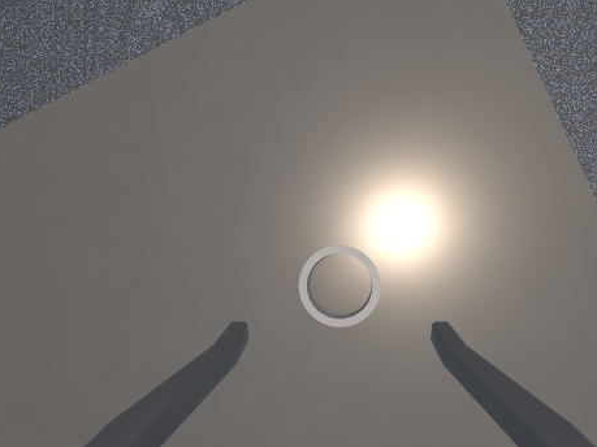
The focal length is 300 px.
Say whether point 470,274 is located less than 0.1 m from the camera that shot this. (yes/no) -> No.
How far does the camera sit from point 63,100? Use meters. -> 0.460 m.
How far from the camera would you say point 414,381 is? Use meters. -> 0.324 m.
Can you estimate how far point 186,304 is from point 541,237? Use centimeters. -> 44.3 cm.
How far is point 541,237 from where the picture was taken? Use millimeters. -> 312 mm.
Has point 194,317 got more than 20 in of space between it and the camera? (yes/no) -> No.
